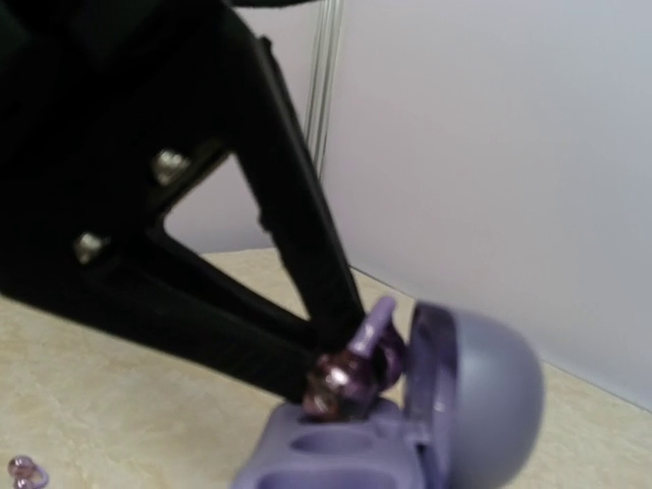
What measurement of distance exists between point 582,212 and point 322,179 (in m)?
0.502

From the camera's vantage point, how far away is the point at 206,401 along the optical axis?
446 millimetres

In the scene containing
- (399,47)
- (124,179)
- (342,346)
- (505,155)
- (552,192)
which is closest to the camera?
(124,179)

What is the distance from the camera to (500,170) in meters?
0.685

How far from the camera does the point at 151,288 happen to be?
0.098 meters

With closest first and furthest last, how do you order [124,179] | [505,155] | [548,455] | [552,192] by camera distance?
[124,179] < [548,455] < [552,192] < [505,155]

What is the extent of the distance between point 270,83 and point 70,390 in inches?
17.00

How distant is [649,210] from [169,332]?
596mm

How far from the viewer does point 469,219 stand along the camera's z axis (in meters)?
0.730

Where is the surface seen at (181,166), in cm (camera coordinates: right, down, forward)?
(-2.3, -1.3, 8.5)

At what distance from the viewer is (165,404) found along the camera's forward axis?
43.1 cm

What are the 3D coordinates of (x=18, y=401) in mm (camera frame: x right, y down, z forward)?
(-257, 134, 395)

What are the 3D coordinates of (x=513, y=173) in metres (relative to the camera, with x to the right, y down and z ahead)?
(0.258, -0.095, 0.668)

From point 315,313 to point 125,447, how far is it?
0.335 m

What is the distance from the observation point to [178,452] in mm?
373

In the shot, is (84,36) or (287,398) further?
(287,398)

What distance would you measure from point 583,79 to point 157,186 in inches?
24.94

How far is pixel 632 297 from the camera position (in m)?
0.554

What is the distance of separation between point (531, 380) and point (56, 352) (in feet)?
1.690

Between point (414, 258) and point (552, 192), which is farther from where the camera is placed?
point (414, 258)

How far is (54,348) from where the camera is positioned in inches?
19.16

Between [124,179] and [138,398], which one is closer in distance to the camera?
[124,179]

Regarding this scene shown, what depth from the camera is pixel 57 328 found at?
527 millimetres
